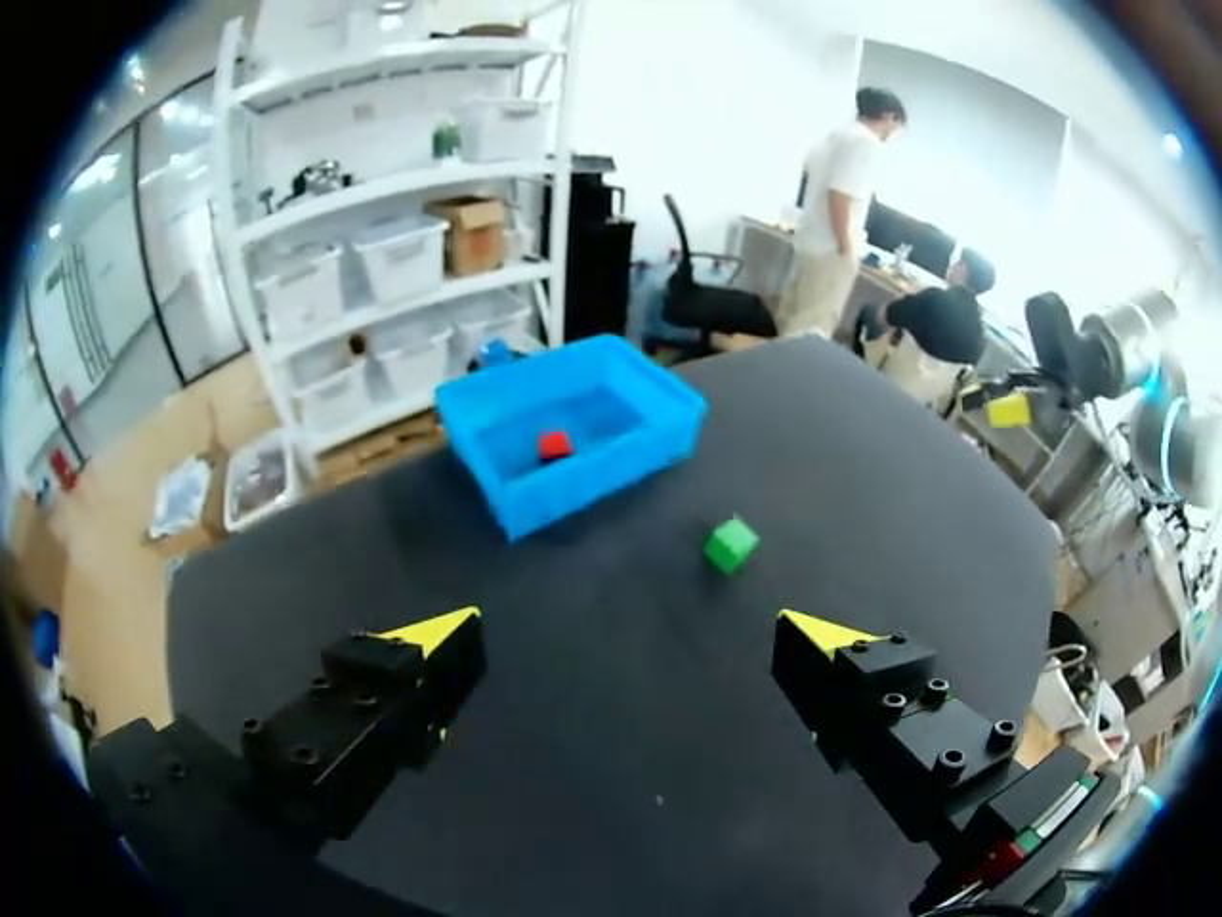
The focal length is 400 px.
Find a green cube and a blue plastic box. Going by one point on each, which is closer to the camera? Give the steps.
Green cube: at (732, 543), depth ≈ 33.0 cm
Blue plastic box: at (631, 415), depth ≈ 48.0 cm
Depths: 33.0 < 48.0
Answer: green cube
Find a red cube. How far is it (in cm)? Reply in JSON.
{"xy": [554, 444], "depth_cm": 38.9}
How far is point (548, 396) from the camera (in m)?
0.47
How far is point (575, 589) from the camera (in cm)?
31.5
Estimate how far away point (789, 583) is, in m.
0.34
